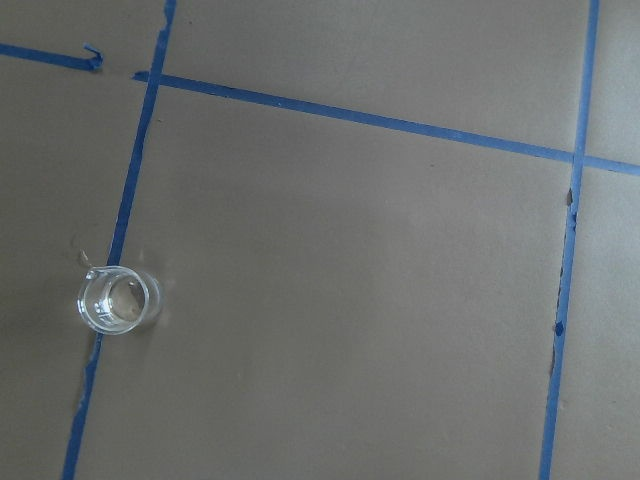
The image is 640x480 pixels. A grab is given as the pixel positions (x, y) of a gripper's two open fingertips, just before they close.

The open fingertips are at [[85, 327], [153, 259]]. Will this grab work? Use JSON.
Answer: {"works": true}

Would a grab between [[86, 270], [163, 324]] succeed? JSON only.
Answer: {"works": true}

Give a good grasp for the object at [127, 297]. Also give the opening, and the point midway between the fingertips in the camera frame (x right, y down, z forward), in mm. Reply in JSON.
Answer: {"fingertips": [[121, 252], [128, 344]], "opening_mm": 72, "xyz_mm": [-154, 47, 362]}

